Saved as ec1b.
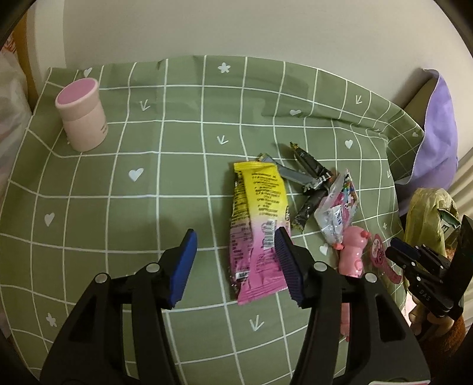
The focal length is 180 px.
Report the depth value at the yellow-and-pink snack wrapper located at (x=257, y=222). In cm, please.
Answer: 14.5cm.
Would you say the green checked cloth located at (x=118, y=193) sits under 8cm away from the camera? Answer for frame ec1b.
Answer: No.
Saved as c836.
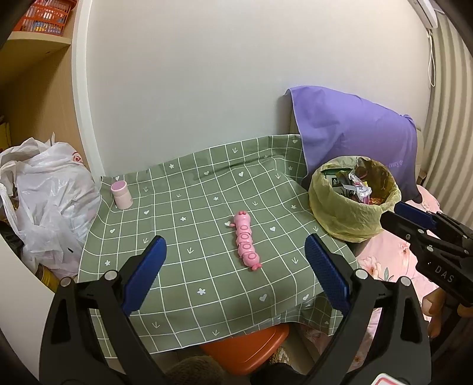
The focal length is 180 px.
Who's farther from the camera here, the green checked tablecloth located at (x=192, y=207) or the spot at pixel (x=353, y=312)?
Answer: The green checked tablecloth located at (x=192, y=207).
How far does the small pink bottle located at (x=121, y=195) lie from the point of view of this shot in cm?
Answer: 42.2cm.
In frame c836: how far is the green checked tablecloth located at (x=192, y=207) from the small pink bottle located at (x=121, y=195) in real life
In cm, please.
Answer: 20.0cm.
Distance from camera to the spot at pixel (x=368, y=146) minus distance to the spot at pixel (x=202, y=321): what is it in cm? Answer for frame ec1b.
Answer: 12.0cm.
